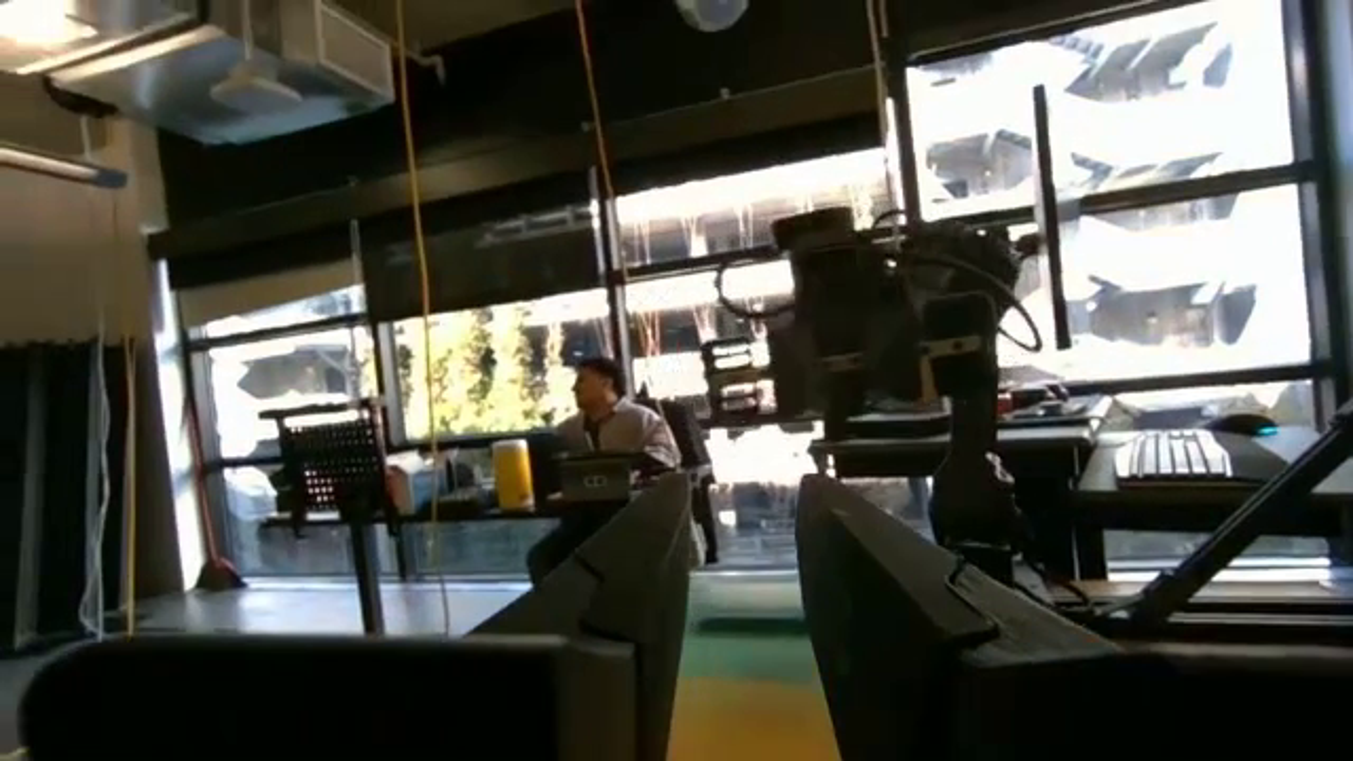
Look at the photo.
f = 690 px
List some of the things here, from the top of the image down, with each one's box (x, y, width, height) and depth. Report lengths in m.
black mesh chair: [262, 400, 144, 234], 2.441 m
black desk: [1076, 427, 277, 123], 0.969 m
white keyboard: [1114, 429, 133, 57], 1.023 m
yellow cylindrical container: [493, 440, 42, 69], 2.249 m
black laptop: [558, 452, 78, 51], 2.138 m
black desk: [262, 495, 366, 139], 2.300 m

